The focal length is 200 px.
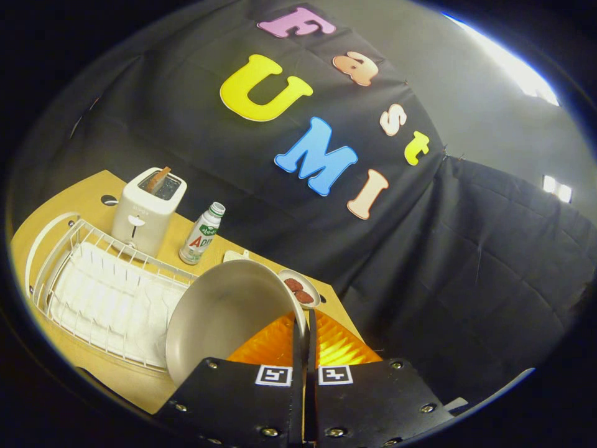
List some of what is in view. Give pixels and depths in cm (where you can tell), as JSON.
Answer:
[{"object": "white toaster", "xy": [147, 211], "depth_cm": 29.4}, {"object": "wooden table", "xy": [111, 373]}, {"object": "small bottle", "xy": [201, 234], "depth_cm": 42.6}, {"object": "white plate", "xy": [306, 287], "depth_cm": 77.0}, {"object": "white wire dish rack", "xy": [92, 285]}]

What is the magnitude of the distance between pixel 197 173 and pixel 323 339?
0.76 metres

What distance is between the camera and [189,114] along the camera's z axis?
528 millimetres

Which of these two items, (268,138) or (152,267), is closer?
(152,267)

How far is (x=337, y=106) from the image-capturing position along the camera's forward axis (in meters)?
0.69

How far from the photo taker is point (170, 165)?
0.61 m

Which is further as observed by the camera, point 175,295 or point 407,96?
point 407,96

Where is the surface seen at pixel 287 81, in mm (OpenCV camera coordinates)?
(-48, -608, 574)

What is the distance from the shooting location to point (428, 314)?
2.729 ft

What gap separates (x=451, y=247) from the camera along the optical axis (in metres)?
0.90

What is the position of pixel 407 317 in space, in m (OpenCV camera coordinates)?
(0.612, 0.605, 0.920)

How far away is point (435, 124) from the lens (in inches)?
34.37

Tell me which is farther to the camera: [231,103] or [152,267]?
[231,103]

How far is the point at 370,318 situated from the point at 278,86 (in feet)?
4.77

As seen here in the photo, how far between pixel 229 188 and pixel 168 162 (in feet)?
0.89

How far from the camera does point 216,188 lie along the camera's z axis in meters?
0.74

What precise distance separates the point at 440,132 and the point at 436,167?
0.28 metres

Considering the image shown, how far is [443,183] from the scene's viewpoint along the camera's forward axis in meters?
1.07
